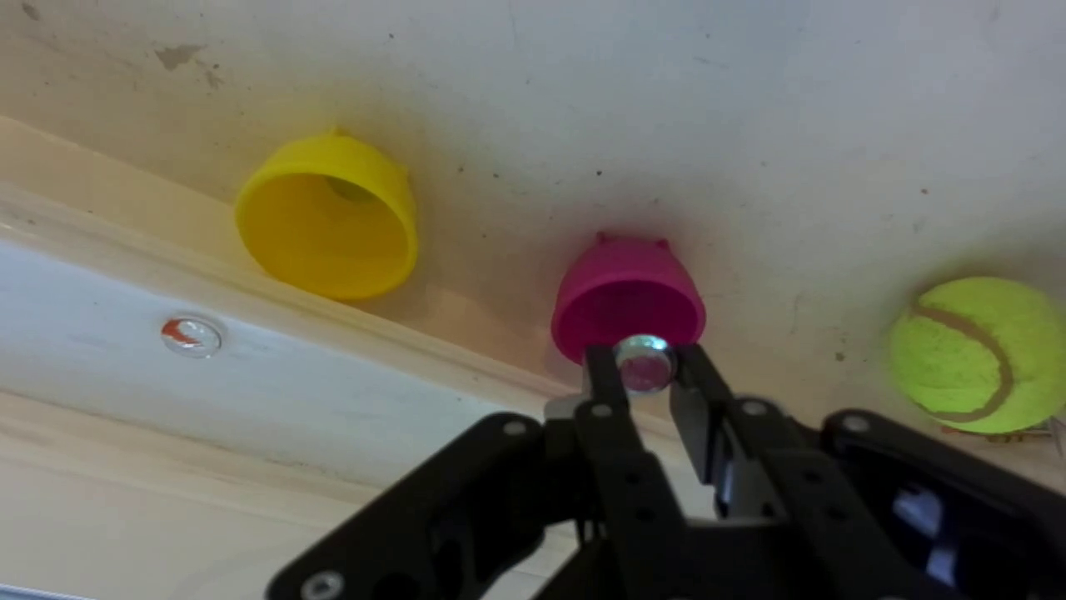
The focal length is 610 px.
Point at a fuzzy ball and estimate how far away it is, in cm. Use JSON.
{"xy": [974, 353], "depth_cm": 22.5}
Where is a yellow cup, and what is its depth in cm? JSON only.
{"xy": [326, 219], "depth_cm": 22.4}
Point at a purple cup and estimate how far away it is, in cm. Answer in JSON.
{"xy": [628, 296], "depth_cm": 25.9}
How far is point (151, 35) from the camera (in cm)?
19.0
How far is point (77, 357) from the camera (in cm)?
19.2
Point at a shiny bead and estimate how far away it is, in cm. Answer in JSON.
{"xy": [645, 365], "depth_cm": 17.1}
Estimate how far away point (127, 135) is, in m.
0.21
